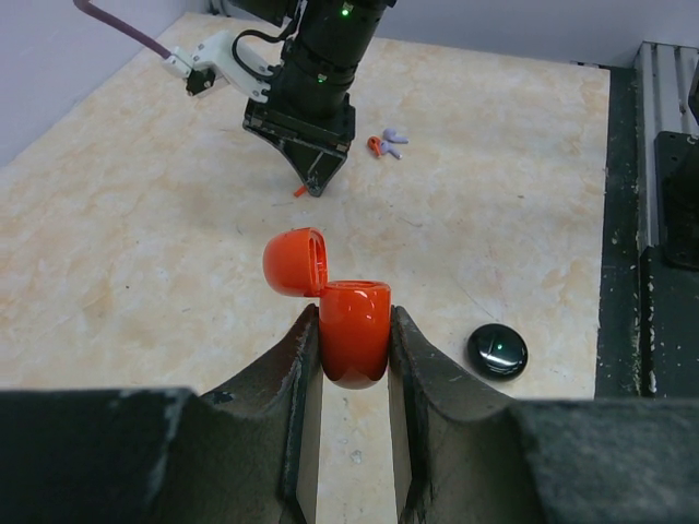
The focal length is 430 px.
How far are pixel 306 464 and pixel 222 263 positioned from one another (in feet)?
1.20

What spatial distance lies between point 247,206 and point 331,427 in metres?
0.26

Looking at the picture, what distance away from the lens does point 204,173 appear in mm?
510

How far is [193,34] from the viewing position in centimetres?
70.7

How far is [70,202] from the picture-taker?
493 millimetres

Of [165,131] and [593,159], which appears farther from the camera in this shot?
[165,131]

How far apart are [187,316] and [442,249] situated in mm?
255

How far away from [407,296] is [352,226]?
10.1 centimetres

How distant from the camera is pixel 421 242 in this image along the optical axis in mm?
434

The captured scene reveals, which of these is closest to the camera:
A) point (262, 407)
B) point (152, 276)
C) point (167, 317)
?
point (262, 407)

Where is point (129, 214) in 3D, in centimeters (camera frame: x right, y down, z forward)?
(-25.4, -5.4, 47.6)

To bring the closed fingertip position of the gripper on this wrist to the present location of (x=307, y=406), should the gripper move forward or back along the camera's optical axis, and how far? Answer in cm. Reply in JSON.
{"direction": "back", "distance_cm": 5.8}

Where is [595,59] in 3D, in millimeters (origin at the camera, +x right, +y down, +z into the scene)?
(372, -314, 652)

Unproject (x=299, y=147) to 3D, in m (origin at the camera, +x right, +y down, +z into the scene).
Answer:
(-0.053, -0.111, 0.412)

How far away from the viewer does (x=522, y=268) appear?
410 millimetres

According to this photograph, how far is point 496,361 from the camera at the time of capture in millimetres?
338

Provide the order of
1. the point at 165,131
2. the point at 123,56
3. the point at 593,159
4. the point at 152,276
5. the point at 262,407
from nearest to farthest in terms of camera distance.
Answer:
the point at 262,407 → the point at 152,276 → the point at 593,159 → the point at 165,131 → the point at 123,56

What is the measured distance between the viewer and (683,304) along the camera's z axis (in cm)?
37.6

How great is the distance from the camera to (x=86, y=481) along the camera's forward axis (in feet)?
0.10

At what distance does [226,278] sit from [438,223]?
223 millimetres

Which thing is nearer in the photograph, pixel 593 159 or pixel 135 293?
pixel 135 293

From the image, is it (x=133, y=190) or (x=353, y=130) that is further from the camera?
(x=133, y=190)

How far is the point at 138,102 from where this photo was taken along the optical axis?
60.3cm

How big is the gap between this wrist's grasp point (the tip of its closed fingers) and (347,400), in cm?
21.7

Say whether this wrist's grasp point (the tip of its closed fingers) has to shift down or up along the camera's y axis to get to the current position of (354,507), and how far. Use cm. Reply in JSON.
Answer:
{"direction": "down", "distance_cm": 15.5}

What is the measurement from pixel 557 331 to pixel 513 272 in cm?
6.7

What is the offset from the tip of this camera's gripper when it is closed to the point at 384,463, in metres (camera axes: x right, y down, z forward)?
(0.021, 0.131, 0.168)
